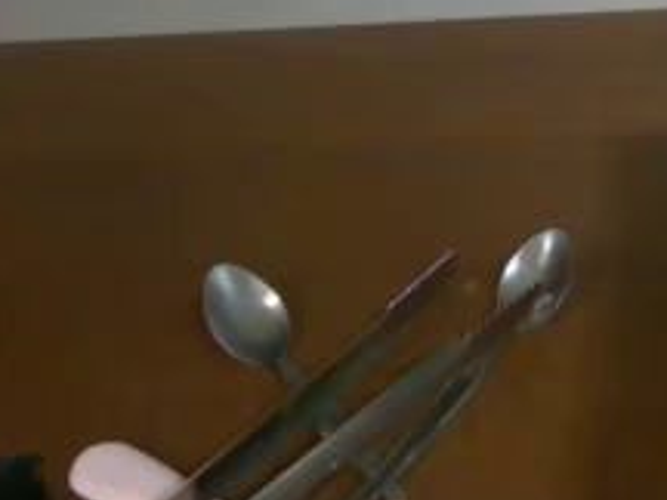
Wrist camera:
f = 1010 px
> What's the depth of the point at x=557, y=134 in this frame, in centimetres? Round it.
48 centimetres
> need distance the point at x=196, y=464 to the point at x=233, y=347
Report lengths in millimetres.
49 millimetres
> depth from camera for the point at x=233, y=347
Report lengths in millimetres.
392 millimetres
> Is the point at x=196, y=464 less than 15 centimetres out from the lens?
No
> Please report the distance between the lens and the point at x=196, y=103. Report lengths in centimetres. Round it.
60 centimetres
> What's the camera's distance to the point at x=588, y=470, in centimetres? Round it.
31 centimetres
